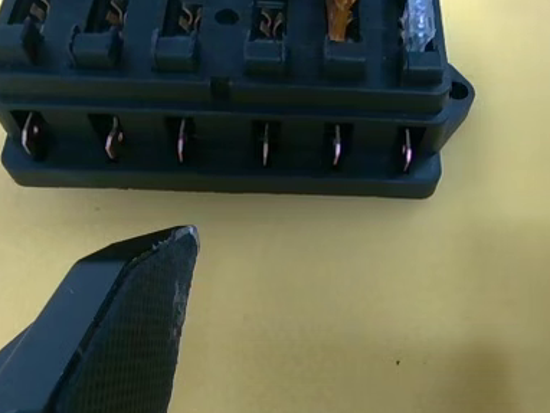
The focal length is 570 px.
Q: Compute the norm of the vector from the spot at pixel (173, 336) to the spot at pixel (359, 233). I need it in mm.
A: Close to 44 millimetres.
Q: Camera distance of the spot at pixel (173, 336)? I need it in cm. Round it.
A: Looks like 9 centimetres.
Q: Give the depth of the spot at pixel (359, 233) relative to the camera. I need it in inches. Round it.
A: It's 5 inches away.
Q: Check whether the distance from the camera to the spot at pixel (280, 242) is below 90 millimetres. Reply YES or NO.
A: NO
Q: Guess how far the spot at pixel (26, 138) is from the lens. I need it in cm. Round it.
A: Approximately 11 centimetres.
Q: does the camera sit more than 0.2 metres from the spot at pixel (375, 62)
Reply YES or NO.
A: NO
